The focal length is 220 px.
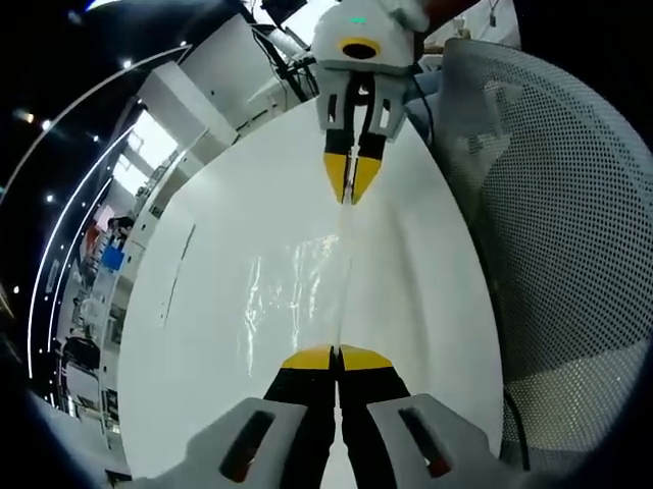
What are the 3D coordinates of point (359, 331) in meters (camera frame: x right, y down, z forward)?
(0.026, 0.082, 0.193)

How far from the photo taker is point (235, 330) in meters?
0.264

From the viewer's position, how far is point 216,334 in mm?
277

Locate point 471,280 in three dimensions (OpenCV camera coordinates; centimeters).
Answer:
(12.9, 3.2, 16.7)

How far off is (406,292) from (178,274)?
1.729ft

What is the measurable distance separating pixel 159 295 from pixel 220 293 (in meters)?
0.339

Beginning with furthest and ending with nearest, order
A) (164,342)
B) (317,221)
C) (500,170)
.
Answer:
(164,342), (317,221), (500,170)

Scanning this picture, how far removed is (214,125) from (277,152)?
12.316 ft

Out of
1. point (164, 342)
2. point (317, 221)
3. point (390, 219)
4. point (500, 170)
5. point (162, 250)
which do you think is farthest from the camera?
point (162, 250)

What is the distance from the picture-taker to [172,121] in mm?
2643

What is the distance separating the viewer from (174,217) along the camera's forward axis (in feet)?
2.355

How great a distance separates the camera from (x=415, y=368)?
153mm

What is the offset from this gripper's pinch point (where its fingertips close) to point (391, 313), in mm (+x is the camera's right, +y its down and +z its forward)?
(58, 12, 65)

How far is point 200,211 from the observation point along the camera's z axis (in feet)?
1.852

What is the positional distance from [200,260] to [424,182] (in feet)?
1.482

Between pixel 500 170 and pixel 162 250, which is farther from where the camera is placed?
pixel 162 250

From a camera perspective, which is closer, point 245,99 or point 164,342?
point 164,342

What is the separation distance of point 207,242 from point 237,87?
177.17 inches

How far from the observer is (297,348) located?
21.2 centimetres

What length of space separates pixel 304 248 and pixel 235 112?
4840mm

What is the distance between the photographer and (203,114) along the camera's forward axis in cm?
279.7

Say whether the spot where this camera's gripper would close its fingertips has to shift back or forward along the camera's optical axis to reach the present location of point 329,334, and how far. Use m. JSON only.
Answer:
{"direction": "forward", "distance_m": 0.081}

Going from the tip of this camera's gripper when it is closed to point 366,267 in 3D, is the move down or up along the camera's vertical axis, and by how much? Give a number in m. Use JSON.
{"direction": "up", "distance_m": 0.028}

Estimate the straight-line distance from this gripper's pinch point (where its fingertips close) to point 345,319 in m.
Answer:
0.087

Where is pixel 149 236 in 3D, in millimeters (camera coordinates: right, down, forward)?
(-1957, -100, 1697)

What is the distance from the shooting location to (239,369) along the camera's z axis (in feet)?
0.750

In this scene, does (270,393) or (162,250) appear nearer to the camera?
(270,393)
